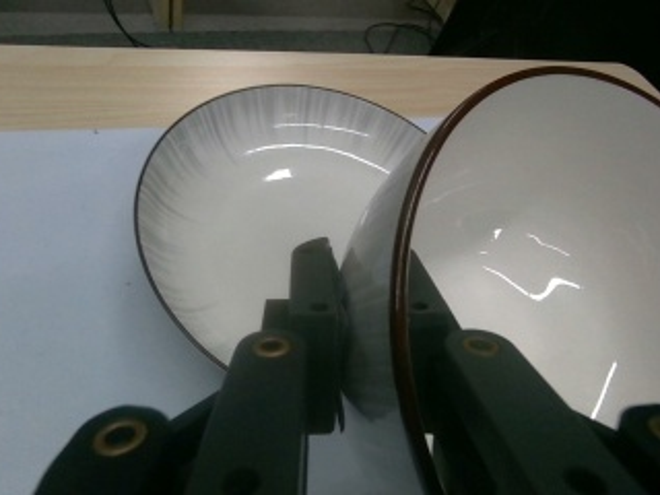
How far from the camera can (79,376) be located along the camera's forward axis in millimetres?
165

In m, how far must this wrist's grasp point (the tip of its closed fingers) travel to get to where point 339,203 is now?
0.142

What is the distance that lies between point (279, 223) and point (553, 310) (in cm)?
13.6

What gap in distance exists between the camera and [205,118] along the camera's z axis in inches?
8.71

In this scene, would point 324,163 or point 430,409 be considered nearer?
point 430,409

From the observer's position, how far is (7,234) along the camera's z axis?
18.6 cm

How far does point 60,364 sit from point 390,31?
6.056 ft

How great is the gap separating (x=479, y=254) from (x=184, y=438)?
108 mm

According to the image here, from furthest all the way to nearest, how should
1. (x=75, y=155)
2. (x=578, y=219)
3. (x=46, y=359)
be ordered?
(x=75, y=155) > (x=46, y=359) > (x=578, y=219)

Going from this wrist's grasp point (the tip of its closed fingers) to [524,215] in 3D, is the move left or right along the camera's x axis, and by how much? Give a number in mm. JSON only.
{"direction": "right", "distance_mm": 53}

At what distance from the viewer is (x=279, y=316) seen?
3.20 inches

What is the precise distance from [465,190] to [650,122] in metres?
0.043

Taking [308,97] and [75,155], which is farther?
[308,97]

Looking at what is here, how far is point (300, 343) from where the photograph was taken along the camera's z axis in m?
0.067

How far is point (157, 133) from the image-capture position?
24.2 centimetres

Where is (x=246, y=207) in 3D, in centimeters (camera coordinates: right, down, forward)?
(-4.3, -2.1, 22.9)

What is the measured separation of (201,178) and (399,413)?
18.2cm

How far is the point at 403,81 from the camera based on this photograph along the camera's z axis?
0.382 m

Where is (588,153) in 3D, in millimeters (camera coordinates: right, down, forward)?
(64, -23, 114)

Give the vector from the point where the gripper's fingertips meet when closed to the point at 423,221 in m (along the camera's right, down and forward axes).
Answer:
(0.023, -0.014, 0.022)

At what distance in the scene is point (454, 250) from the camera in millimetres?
141

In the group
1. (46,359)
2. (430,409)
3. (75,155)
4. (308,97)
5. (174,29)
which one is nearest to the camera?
(430,409)

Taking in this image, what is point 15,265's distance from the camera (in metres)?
0.180

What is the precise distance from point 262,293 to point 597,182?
13.8 cm

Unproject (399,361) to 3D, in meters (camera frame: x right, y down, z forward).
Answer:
(0.010, 0.017, 0.066)

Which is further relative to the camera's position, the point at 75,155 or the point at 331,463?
the point at 75,155

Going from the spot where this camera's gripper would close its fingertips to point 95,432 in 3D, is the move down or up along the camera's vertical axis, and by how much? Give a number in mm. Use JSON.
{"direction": "down", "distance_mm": 17}
